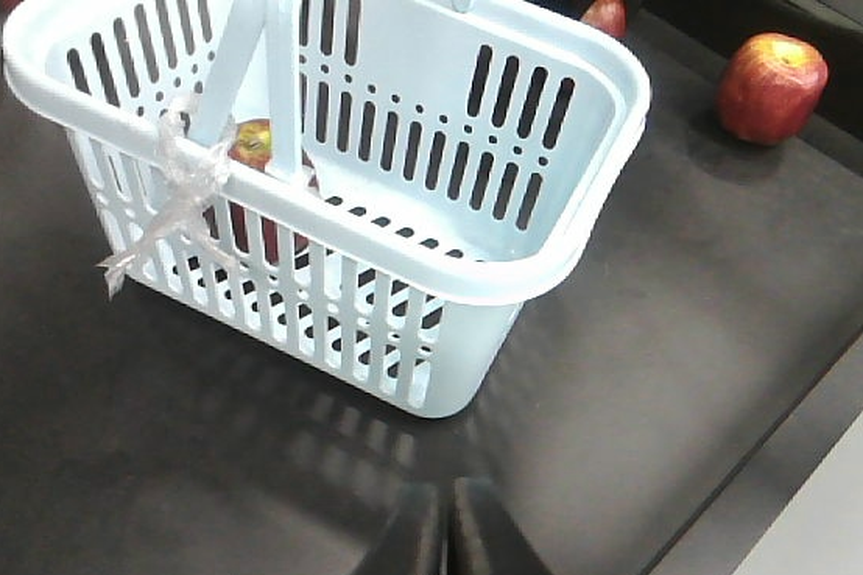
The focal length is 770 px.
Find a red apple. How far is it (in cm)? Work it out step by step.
Position in the image: (773, 78)
Opposite edges: (727, 67), (813, 110)
Size in pixels = √((813 − 727)² + (110 − 67)²) = 96 px
Physical size ≈ 7.3 cm
Depth = focal length × physical size / size in pixels = 770 × 7.3 / 96 = 58.6 cm
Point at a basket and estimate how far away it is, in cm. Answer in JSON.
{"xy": [466, 128], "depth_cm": 46.4}
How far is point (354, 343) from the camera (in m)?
0.383
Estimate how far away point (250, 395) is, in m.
0.418
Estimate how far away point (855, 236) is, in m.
0.569
